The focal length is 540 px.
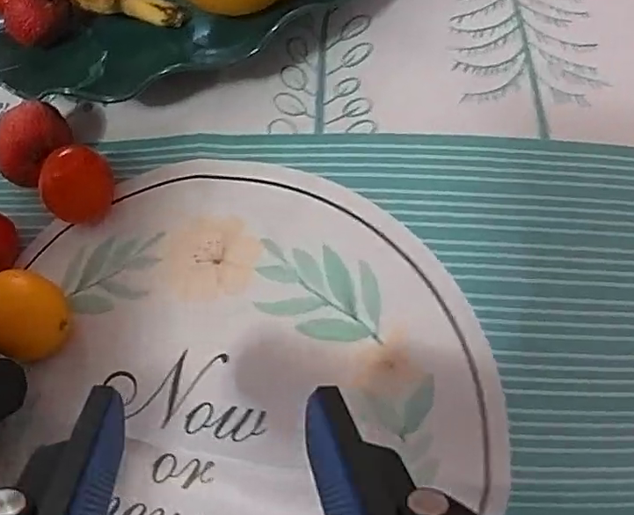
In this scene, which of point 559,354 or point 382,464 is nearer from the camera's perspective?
point 382,464

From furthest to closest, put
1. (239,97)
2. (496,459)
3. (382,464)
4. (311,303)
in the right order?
(239,97), (311,303), (496,459), (382,464)

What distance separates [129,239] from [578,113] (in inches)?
6.67

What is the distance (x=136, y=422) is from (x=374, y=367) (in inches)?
3.07

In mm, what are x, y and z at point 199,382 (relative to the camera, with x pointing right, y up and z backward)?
(-37, -40, -164)

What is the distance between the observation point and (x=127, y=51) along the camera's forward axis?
0.694ft

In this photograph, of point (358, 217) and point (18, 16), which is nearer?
point (358, 217)

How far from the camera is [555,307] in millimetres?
154

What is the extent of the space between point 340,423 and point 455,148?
10.6cm

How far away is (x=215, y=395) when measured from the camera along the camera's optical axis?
0.162m

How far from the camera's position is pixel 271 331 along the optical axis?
0.544 ft

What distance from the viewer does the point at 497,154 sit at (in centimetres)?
17.3

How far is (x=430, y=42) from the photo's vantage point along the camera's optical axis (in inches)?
7.57

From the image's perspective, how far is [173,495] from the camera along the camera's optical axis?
152 millimetres

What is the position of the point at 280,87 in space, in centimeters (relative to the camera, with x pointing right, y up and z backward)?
(-1.2, 6.4, -19.6)

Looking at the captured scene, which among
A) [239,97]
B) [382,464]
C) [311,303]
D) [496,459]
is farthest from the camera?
[239,97]

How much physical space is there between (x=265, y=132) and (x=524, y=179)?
0.093 m

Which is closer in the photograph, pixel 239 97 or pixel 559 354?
pixel 559 354

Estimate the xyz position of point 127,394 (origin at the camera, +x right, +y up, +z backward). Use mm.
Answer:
(-61, -46, -165)

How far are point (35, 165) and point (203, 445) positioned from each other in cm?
12.2

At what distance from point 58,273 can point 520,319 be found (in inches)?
6.41

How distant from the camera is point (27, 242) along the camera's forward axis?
0.633ft

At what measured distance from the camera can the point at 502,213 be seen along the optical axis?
0.546 ft
